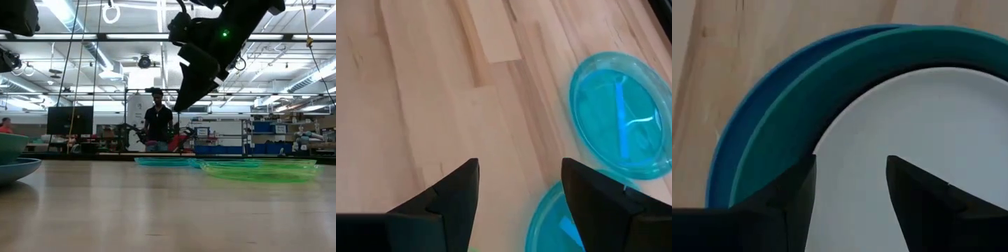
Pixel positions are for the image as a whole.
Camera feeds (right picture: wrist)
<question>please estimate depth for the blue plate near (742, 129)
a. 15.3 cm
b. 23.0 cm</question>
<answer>a</answer>
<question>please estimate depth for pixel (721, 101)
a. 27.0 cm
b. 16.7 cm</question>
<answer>b</answer>
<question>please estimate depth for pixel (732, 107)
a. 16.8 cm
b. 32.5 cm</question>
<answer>a</answer>
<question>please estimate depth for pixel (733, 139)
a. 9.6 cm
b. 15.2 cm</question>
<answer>b</answer>
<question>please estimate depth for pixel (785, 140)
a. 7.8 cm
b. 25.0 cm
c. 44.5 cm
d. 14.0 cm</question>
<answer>d</answer>
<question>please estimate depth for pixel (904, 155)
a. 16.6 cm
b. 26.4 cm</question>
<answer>a</answer>
